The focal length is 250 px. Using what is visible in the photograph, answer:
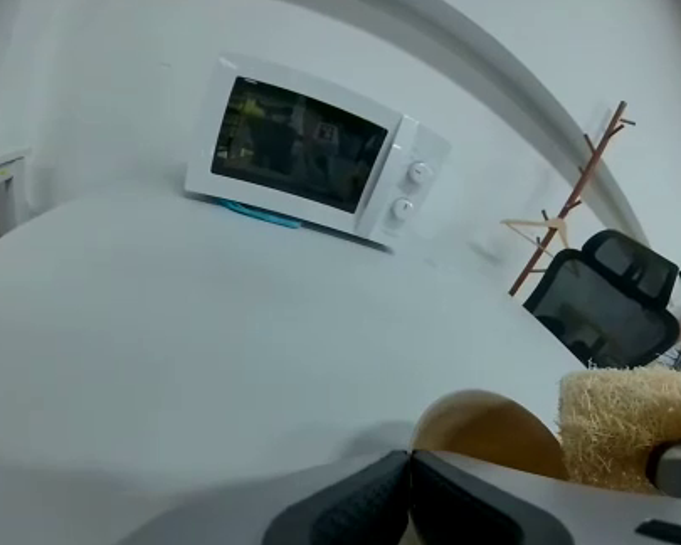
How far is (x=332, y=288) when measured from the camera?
1.065ft

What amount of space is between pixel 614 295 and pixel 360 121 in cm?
88.8

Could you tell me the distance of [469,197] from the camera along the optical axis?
100.1cm

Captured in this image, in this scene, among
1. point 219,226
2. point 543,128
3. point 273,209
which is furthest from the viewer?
point 543,128

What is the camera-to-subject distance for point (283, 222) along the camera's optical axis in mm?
475

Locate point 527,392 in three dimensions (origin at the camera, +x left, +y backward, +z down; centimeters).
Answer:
(-22.6, -23.2, 14.3)

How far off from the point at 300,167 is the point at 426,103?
0.68m

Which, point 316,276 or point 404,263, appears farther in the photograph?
point 404,263

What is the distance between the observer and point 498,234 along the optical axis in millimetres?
1091

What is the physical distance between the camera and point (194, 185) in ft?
1.46

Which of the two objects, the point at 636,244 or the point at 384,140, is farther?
the point at 636,244

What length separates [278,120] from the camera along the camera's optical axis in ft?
1.37

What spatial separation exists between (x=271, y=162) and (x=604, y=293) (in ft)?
3.27

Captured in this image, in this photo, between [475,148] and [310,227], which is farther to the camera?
[475,148]

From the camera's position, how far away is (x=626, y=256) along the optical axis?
519 mm

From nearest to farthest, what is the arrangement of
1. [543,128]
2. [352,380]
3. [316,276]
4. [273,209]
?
[352,380] → [316,276] → [273,209] → [543,128]

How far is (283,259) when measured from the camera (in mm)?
353

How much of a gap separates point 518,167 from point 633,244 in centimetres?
59.6

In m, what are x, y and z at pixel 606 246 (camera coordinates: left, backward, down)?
(-0.885, -0.588, -0.146)

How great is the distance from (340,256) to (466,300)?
0.841ft

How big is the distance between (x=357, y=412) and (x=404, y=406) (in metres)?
0.04

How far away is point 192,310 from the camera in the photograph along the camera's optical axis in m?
0.21

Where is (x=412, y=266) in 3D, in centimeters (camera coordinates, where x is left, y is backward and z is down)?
(-14.9, -52.0, -1.5)
